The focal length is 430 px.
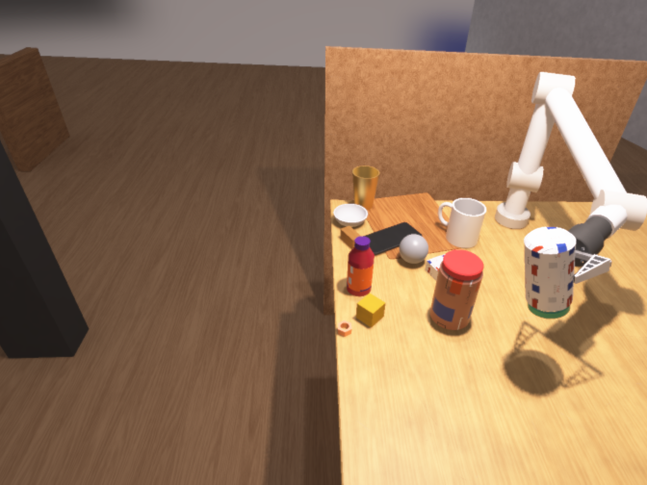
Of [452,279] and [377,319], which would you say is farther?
[377,319]

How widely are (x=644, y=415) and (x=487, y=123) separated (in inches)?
40.17

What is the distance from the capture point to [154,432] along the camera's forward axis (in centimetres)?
154.4

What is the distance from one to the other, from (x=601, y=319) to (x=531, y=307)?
289mm

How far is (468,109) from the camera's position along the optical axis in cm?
139.2

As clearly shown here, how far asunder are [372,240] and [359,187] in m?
0.16

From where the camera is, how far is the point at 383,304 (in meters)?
0.83

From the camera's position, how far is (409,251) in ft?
3.09

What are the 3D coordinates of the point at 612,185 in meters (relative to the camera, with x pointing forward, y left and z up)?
(0.749, -0.534, 0.105)

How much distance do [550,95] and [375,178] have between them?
1.439ft

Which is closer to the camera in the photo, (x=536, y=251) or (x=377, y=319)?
(x=536, y=251)

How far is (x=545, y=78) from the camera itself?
890mm

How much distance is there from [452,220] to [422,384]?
0.43 m

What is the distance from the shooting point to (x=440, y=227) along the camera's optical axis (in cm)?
109.7

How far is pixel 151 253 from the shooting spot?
2.33 meters

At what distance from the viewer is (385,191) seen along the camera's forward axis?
158.3 centimetres

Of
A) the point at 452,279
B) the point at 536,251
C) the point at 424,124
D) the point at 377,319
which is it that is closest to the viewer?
the point at 536,251

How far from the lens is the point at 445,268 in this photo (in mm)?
760

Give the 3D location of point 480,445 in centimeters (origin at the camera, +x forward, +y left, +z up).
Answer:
(64.1, -24.2, -30.9)

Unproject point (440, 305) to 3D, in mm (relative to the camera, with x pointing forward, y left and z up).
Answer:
(799, -223, -119)

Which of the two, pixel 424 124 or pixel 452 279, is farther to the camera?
pixel 424 124

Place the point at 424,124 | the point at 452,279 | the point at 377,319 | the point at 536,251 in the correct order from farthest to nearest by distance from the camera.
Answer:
the point at 424,124 > the point at 377,319 > the point at 452,279 > the point at 536,251

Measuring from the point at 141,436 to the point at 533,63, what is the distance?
5.829 feet
